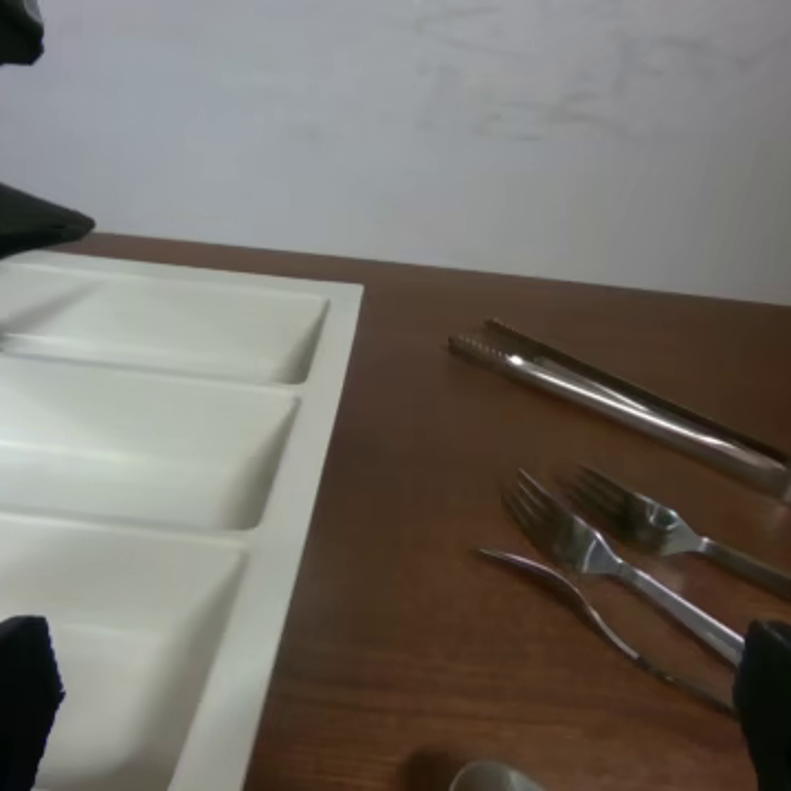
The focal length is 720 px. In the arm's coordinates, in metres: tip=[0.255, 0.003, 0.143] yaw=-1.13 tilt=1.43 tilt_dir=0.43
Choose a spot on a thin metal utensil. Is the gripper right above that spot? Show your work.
Thin metal utensil: pixel (550, 574)
Spot straight below the gripper: below the picture
Offset right in the picture ≈ 0.085 m
Offset up in the picture ≈ 0.164 m
Picture right, in the arm's axes = (cos(yaw), sin(yaw)) = (cos(-1.13), sin(-1.13)) = (0.427, -0.904)
Picture up, in the arm's axes = (-sin(yaw), cos(yaw)) = (0.904, 0.427)
Move = offset right × picture right + offset up × picture up = 0.085 × (0.427, -0.904) + 0.164 × (0.904, 0.427) = (0.185, -0.007) m
Goal = tip + move = (0.255, 0.003) + (0.185, -0.007) = (0.440, -0.004) m
Distance to move = √(0.185² + (-0.007)²) = 0.185 m
Lined up (within 0.02 m)? 0.185 ≥ 0.02, so no
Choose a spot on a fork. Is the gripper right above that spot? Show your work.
Fork: pixel (647, 524)
Spot straight below the gripper: below the picture
Offset right in the picture ≈ 0.136 m
Offset up in the picture ≈ 0.195 m
Picture right, in the arm's axes = (cos(yaw), sin(yaw)) = (cos(-1.13), sin(-1.13)) = (0.427, -0.904)
Picture up, in the arm's axes = (-sin(yaw), cos(yaw)) = (0.904, 0.427)
Move = offset right × picture right + offset up × picture up = 0.136 × (0.427, -0.904) + 0.195 × (0.904, 0.427) = (0.234, -0.040) m
Goal = tip + move = (0.255, 0.003) + (0.234, -0.040) = (0.489, -0.037) m
Distance to move = √(0.234² + (-0.040)²) = 0.237 m
Lined up (within 0.02 m)? 0.237 ≥ 0.02, so no
